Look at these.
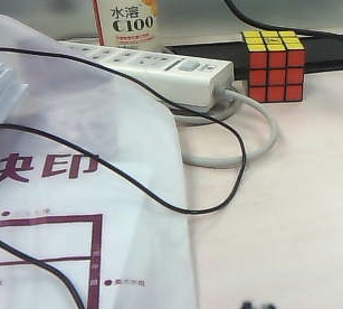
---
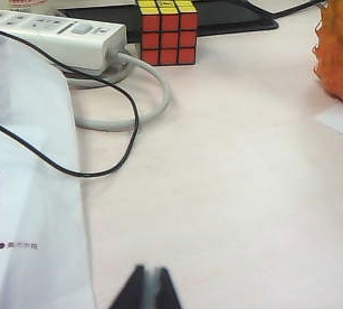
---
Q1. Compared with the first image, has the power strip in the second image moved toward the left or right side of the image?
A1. Left

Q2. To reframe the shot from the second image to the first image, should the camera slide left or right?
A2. Left

